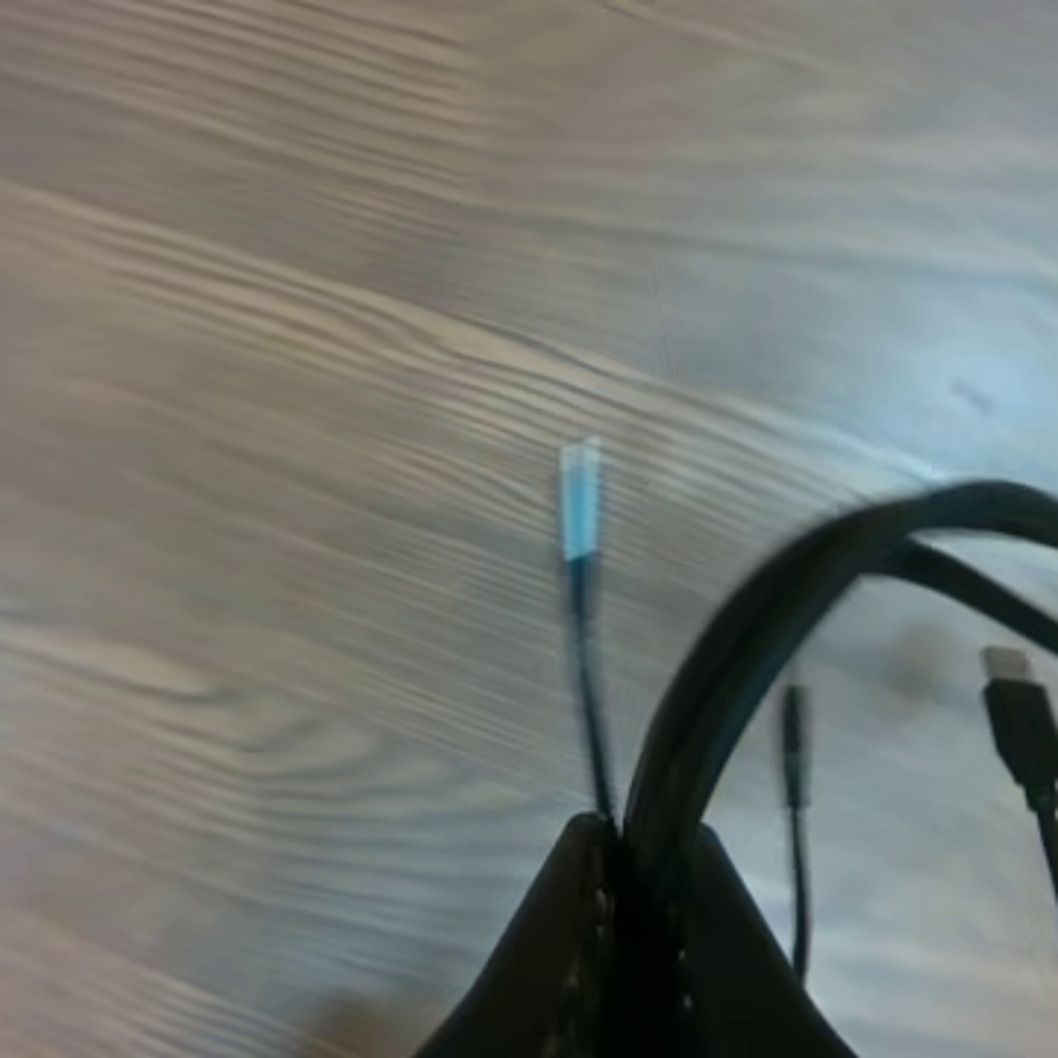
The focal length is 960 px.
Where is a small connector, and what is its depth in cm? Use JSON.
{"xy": [1024, 730], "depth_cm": 34.4}
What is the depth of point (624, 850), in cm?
8.7
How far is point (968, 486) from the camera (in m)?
0.34
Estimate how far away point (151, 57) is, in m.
0.36
